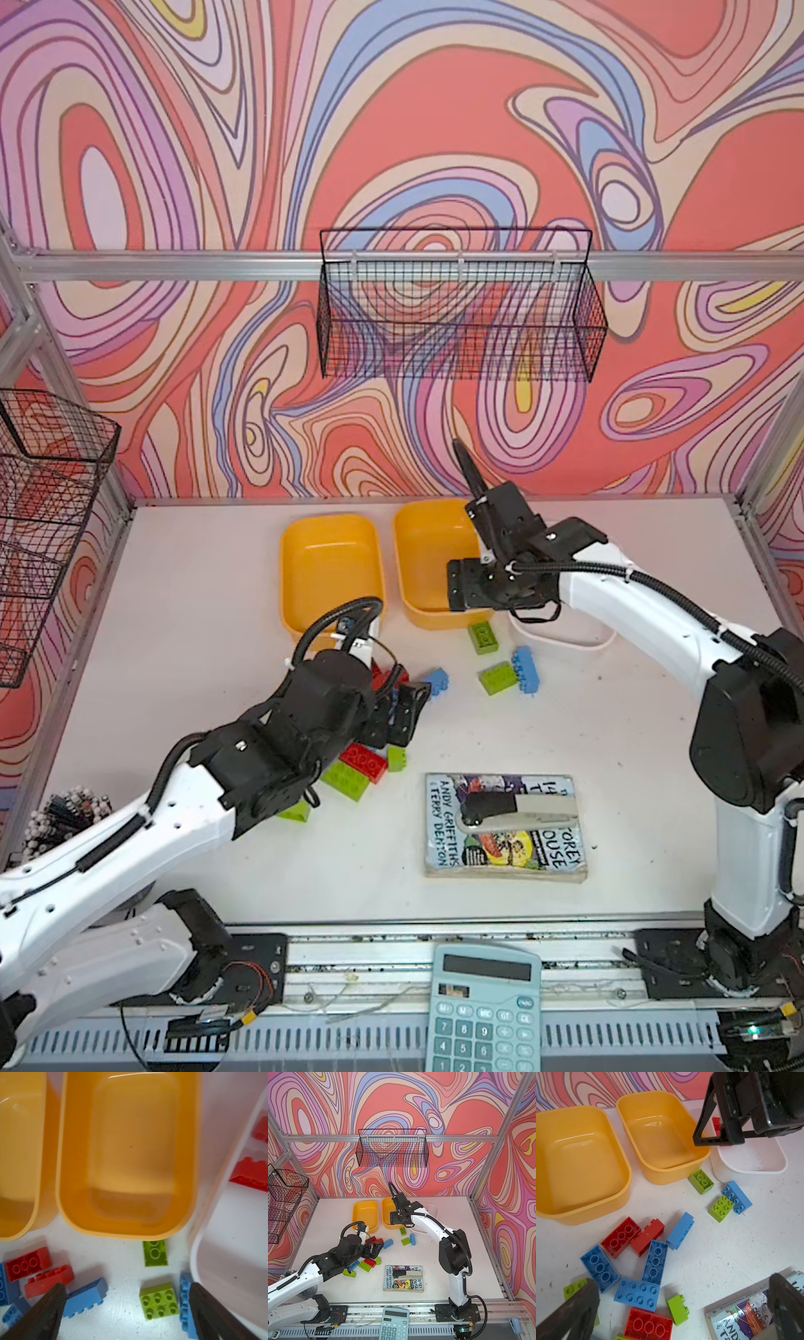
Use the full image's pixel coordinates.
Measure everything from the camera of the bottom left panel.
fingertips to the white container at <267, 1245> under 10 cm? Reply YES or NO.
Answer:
NO
